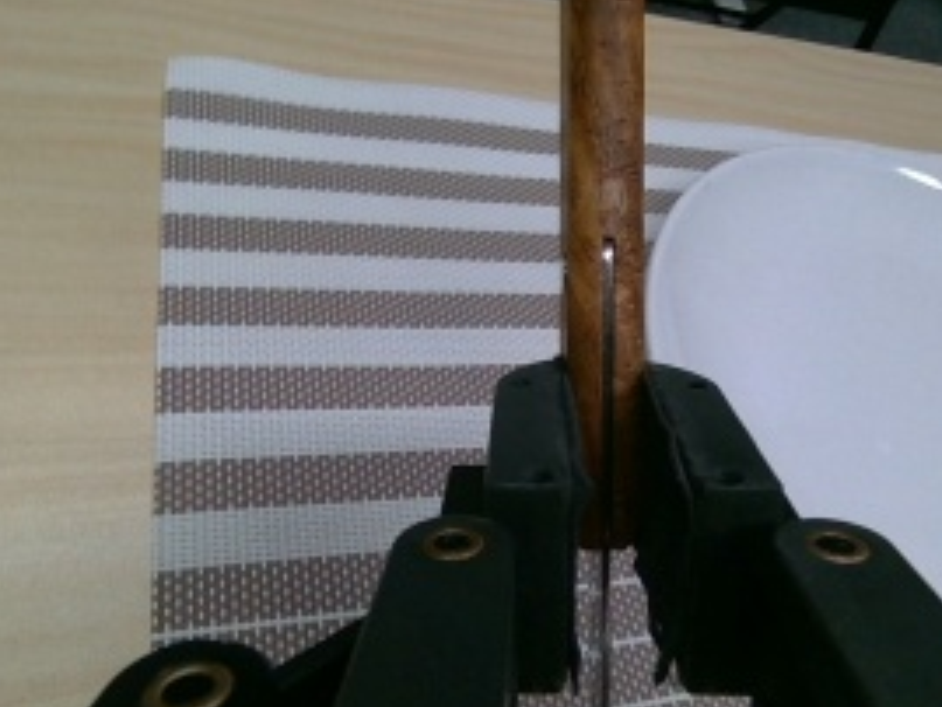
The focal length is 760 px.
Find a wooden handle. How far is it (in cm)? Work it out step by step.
Position in the image: (583, 225)
Edges: (565, 260), (642, 260)
Apparent size = 642 - 565 = 77 px
Real size ≈ 1.0 cm
Distance = focal length × real size / apparent size = 760 × 1.0 / 77 = 9.9 cm
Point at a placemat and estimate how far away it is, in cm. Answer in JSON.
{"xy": [362, 194], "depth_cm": 20.5}
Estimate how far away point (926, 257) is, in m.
0.254
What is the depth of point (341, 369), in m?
0.173
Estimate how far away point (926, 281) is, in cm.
24.8
